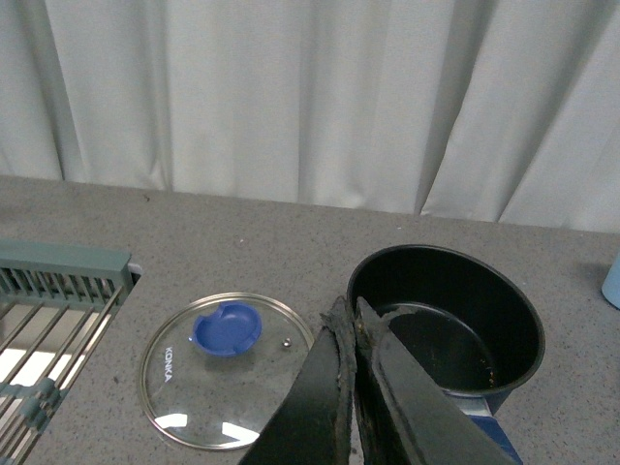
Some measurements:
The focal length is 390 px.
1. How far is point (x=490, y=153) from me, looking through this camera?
54.6 centimeters
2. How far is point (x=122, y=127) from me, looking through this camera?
57.1 centimeters
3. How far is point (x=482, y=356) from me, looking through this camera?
39.7 centimeters
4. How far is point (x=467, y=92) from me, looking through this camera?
48.4 centimeters
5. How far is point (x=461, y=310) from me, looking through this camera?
42.4 centimeters
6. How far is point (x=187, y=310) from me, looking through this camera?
42.7 centimeters
